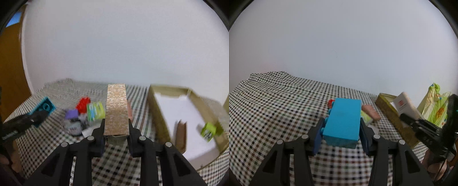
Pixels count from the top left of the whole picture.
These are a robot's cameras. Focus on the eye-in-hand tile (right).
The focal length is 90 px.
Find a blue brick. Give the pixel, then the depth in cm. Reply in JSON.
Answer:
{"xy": [343, 121], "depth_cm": 9.3}

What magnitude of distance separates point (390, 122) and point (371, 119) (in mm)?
120

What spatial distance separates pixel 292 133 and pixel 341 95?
0.859ft

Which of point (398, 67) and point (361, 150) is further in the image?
point (398, 67)

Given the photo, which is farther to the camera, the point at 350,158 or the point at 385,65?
the point at 385,65

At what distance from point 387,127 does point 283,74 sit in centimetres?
52.4

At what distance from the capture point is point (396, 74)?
0.434 meters

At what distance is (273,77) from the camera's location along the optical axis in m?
0.326

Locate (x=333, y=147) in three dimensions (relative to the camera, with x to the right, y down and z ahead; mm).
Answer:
(-16, 108, 164)

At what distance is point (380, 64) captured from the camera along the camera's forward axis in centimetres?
40.4

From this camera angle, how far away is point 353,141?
0.078 m

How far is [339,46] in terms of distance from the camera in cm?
35.7

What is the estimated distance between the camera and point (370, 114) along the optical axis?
26.5cm

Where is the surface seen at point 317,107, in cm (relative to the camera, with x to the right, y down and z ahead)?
(-7.3, 3.1, 26.9)

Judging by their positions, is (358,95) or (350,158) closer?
(350,158)

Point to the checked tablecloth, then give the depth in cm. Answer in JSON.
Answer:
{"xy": [272, 108], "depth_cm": 19.5}

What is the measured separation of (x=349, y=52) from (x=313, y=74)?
0.211m

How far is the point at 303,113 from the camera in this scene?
227 millimetres

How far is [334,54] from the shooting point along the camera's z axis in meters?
0.378
